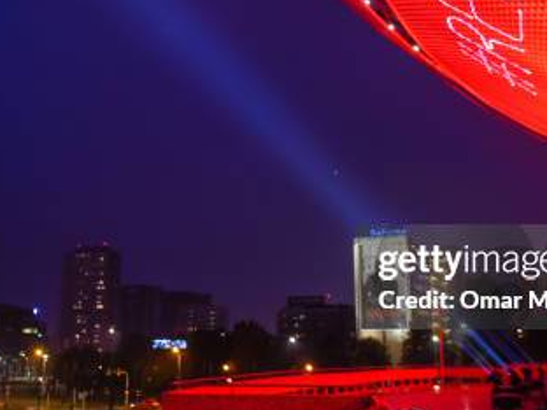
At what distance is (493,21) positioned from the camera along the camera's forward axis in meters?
22.0

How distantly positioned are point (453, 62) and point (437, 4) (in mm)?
7520

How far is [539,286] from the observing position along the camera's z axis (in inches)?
1983

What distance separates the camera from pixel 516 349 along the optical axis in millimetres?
67054

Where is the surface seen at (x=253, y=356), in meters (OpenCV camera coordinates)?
(-1.99, 14.80, 76.87)

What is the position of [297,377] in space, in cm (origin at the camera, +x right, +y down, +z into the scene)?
(99, 724, 3310)

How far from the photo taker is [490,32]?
23.1 metres

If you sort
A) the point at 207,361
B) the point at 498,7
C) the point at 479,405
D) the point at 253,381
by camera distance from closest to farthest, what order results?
the point at 498,7
the point at 479,405
the point at 253,381
the point at 207,361

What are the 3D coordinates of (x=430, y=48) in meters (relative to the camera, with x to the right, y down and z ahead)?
(5.97, -5.98, 29.16)

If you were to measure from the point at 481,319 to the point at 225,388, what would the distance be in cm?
4811

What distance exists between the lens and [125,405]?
231 feet

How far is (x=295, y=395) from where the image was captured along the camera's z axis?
73.1 feet

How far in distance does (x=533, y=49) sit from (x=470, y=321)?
1991 inches

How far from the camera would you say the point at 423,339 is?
80.1 meters

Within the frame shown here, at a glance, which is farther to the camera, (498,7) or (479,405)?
(479,405)

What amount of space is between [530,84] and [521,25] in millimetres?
6436

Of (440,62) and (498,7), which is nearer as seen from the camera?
(498,7)

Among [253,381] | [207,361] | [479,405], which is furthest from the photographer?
[207,361]

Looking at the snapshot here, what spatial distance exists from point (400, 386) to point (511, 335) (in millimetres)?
32064

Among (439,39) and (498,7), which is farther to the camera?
(439,39)

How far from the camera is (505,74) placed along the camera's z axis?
2794 centimetres

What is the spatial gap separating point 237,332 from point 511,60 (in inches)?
2275

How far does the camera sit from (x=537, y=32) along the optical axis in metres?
21.2
